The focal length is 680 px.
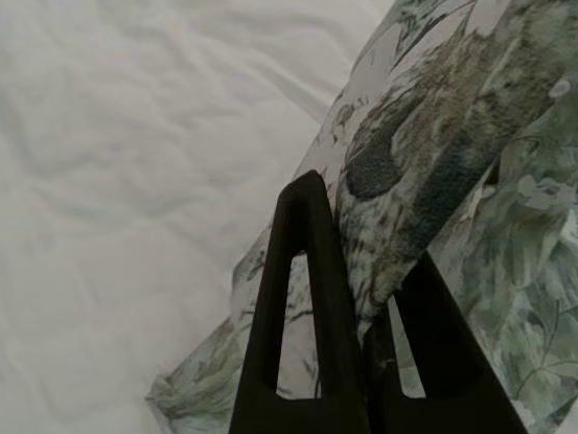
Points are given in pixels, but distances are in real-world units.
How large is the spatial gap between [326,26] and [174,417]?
403 mm

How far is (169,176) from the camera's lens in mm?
565

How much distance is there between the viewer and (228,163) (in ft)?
1.908

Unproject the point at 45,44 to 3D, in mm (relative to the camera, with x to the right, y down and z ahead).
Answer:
(-221, -155, 604)

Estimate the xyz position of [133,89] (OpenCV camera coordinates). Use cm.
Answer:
(-14.0, -11.3, 59.8)

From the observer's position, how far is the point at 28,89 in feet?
1.903

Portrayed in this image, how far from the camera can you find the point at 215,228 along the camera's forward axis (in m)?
0.553

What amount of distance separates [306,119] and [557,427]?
329mm

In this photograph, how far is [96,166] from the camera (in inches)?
21.91

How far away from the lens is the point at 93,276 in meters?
0.513

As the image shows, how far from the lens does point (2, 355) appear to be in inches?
18.68

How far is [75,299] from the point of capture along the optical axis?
0.502 metres

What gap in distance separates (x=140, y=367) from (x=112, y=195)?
145 millimetres

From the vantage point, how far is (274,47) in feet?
2.125

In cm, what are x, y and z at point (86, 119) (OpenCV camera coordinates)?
(-17.5, -8.3, 57.6)

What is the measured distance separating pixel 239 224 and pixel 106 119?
0.488 feet

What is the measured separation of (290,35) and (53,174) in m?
0.263
